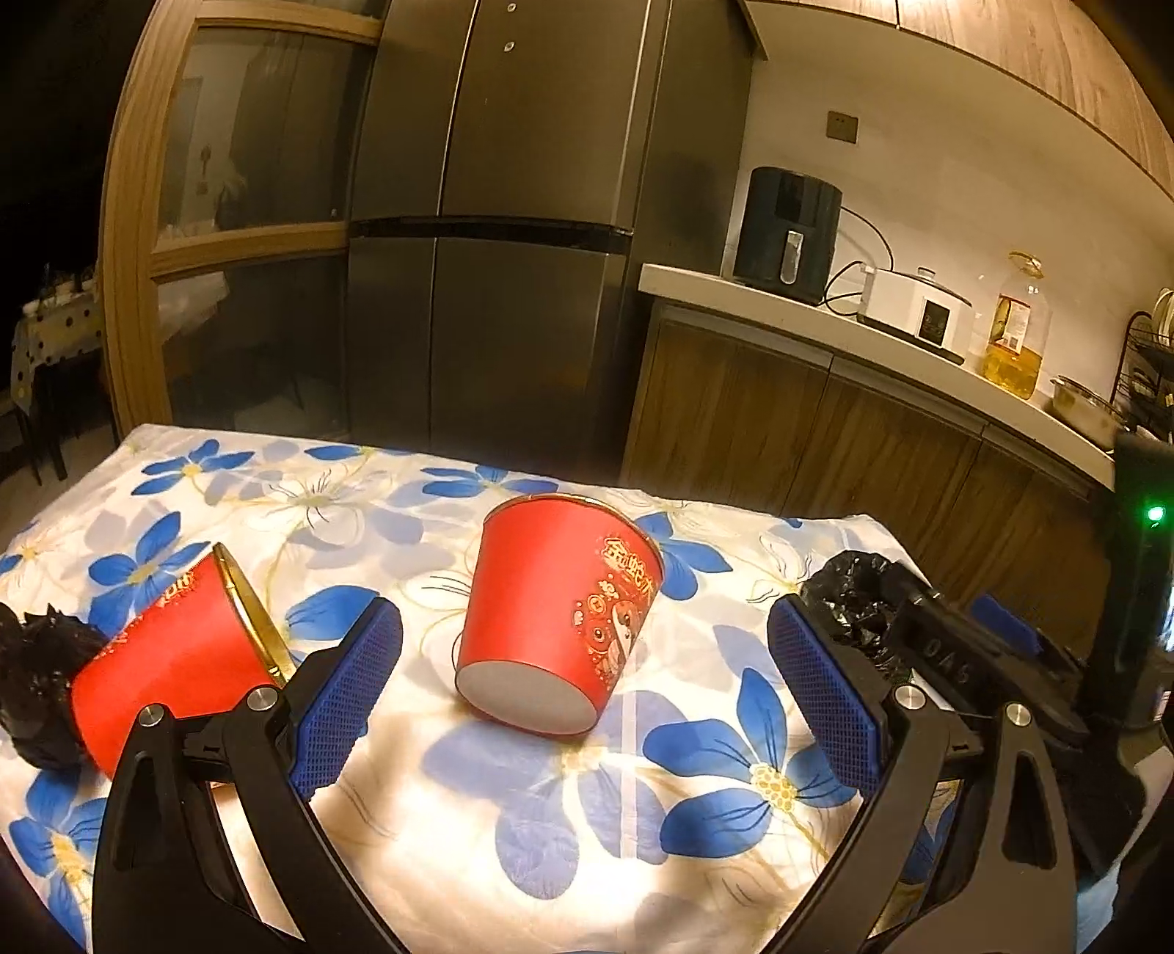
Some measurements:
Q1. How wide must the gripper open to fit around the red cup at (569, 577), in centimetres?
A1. around 6.3 centimetres

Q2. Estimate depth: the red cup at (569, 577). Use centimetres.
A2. around 16.0 centimetres

